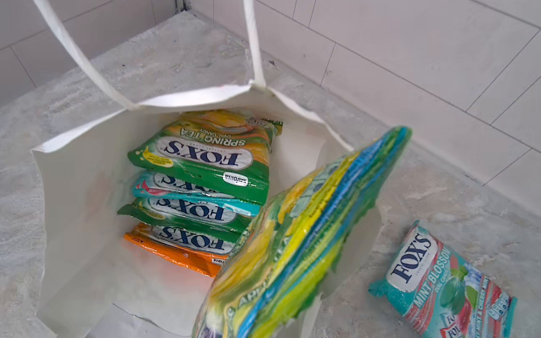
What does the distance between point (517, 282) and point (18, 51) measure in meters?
0.870

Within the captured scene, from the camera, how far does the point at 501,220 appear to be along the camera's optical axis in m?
0.470

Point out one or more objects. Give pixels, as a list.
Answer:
- green-yellow packet (294, 246)

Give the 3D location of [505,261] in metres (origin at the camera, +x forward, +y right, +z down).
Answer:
(0.432, 0.327, 0.123)

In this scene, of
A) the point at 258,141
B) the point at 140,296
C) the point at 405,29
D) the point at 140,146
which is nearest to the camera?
the point at 140,296

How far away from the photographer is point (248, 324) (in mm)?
81

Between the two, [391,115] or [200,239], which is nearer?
[200,239]

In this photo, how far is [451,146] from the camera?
20.68 inches

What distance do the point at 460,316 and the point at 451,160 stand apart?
0.271 metres

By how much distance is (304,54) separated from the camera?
603 millimetres

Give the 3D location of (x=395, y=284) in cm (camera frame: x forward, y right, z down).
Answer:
(34.8, 14.6, 13.0)

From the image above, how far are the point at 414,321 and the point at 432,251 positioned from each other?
0.290 feet

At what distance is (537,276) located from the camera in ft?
1.402

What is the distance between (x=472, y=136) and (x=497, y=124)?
0.036m

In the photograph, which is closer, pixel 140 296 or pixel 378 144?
pixel 378 144

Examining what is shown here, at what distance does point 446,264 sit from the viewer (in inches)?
14.82

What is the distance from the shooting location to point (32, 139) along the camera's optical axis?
1.387 feet

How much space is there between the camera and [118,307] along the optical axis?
0.743ft
